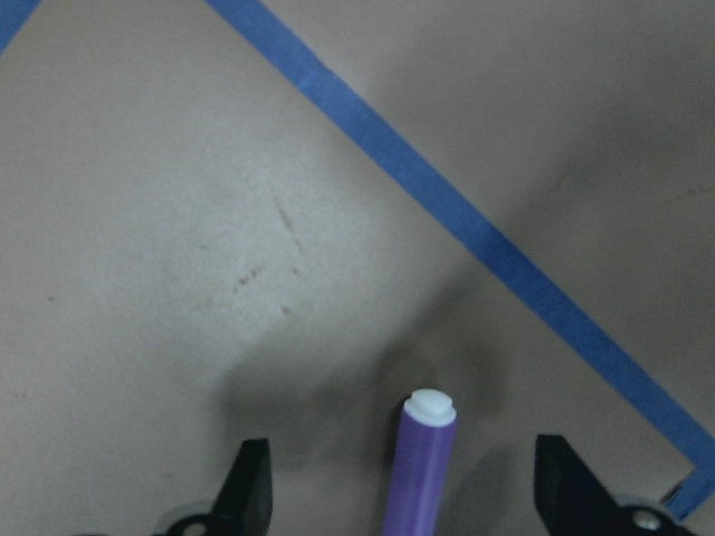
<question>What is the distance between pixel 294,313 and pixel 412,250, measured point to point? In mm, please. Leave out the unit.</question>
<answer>41</answer>
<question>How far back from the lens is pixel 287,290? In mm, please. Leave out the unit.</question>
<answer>156</answer>
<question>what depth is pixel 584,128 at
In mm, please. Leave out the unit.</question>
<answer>146</answer>
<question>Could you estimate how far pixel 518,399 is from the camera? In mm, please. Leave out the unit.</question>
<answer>161</answer>
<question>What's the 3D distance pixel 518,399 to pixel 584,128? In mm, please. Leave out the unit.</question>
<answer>83</answer>
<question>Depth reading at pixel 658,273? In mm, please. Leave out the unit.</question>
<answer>154</answer>
